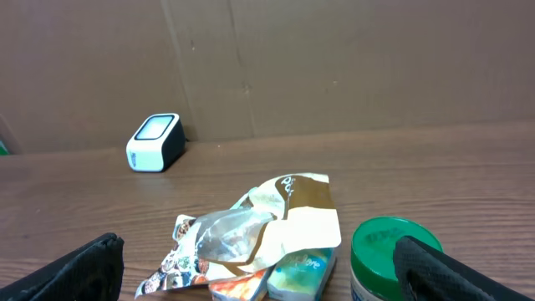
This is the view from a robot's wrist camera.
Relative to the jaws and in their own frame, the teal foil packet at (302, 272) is 0.04 m to the right, 0.15 m down and 0.12 m forward.
